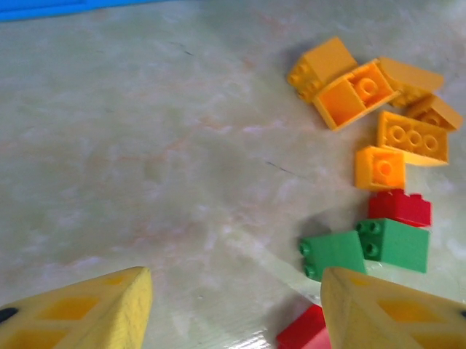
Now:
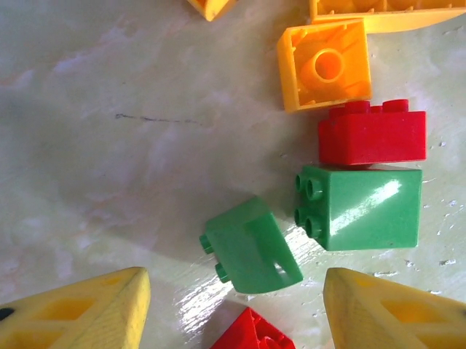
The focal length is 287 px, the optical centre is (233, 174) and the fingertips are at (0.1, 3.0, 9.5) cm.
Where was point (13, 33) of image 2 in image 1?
[228, 106]
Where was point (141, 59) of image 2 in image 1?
[287, 138]
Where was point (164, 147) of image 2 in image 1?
[288, 187]
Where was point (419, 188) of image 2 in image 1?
[428, 241]
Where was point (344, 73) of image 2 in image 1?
[392, 175]
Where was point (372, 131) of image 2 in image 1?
[406, 204]
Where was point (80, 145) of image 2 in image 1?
[243, 171]
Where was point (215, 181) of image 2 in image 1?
[310, 215]
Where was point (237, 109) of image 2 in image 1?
[329, 179]
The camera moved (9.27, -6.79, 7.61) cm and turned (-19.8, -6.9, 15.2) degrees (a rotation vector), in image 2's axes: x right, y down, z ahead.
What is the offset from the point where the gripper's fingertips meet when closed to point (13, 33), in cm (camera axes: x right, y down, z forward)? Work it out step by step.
In image 1: (228, 106)
Lens distortion: small
Corrected for the turn = (228, 106) rotated by (19.8, 6.9, -15.2) degrees = (229, -13)
Parallax in x = 229 − 13 = 216 px
Pixels from centre = 229 − 233 = -4 px
Depth = (focal length × move right − pixels from centre × move ahead) ÷ parallax = (287 × 9.27 − (-4) × 7.61) ÷ 216 = (2660.49 − (-30.44)) ÷ 216 = 2690.93 ÷ 216 = 12.5 cm
Right of the camera = (x − centre x) × depth ÷ focal length = (13 − 233) × 12.5 ÷ 287 = -9.6 cm
Down from the camera = (y − centre y) × depth ÷ focal length = (33 − 174) × 12.5 ÷ 287 = -6.1 cm
Offset = (right, down, depth) − fingertips = (-9.6, -6.1, 12.5) − (0.1, 3.0, 9.5) = (-9.7, -9.1, 3.0) cm
Would closing now pinch that exact spot? no
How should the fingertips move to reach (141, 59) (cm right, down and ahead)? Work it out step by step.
In image 1: (287, 138)
Lens distortion: small
Corrected for the turn = (287, 138) rotated by (19.8, 6.9, -15.2) degrees = (305, 5)
Parallax in x = 305 − 141 = 164 px
Pixels from centre = 305 − 233 = 72 px
Depth = (focal length × move right − pixels from centre × move ahead) ÷ parallax = (287 × 9.27 − 72 × 7.61) ÷ 164 = (2660.49 − 547.92) ÷ 164 = 2112.57 ÷ 164 = 12.9 cm
Right of the camera = (x − centre x) × depth ÷ focal length = (141 − 233) × 12.9 ÷ 287 = -4.1 cm
Down from the camera = (y − centre y) × depth ÷ focal length = (59 − 174) × 12.9 ÷ 287 = -5.2 cm
Offset = (right, down, depth) − fingertips = (-4.1, -5.2, 12.9) − (0.1, 3.0, 9.5) = (-4.2, -8.2, 3.4) cm
Would closing now pinch that exact spot? no
